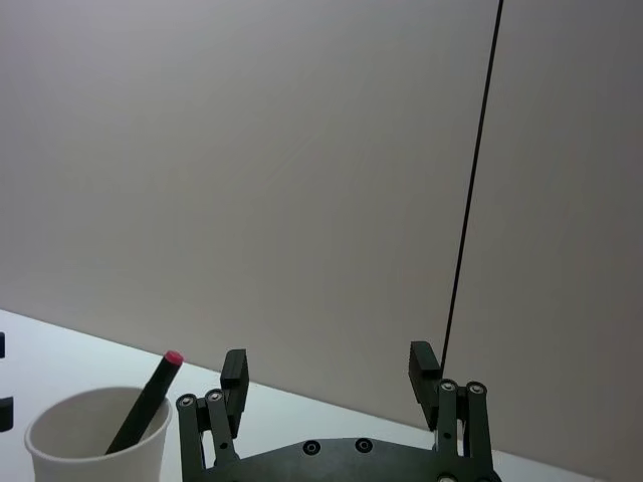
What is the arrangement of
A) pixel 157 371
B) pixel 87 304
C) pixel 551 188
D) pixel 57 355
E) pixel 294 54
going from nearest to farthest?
1. pixel 157 371
2. pixel 551 188
3. pixel 294 54
4. pixel 57 355
5. pixel 87 304

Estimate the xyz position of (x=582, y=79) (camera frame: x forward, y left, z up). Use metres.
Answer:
(0.391, -0.263, 0.161)

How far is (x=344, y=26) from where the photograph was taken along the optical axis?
0.470 metres

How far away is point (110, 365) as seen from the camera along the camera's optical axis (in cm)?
57.6

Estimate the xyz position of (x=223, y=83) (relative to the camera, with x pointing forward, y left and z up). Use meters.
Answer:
(0.530, 0.128, 0.212)

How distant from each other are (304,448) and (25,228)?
0.769 m

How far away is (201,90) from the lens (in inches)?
21.35

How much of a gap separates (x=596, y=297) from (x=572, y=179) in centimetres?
12.7

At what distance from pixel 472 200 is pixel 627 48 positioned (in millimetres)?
196

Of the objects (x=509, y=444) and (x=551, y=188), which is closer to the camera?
(x=551, y=188)

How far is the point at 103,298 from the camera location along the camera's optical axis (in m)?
0.648

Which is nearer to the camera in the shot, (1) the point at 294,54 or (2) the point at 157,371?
(2) the point at 157,371

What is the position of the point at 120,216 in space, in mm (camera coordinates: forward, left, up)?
(616, 311, 39)

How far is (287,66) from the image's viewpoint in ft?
1.635

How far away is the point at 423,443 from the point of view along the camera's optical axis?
470mm

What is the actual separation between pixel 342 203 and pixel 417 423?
0.294 metres

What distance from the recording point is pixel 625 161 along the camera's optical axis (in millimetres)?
386

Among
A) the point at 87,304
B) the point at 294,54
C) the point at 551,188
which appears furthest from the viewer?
the point at 87,304

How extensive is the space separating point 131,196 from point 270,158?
0.793 feet

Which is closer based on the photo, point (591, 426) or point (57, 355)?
point (591, 426)

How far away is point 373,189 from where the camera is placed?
0.483 meters

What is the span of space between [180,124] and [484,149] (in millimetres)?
405

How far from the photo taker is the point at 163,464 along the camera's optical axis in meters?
0.399
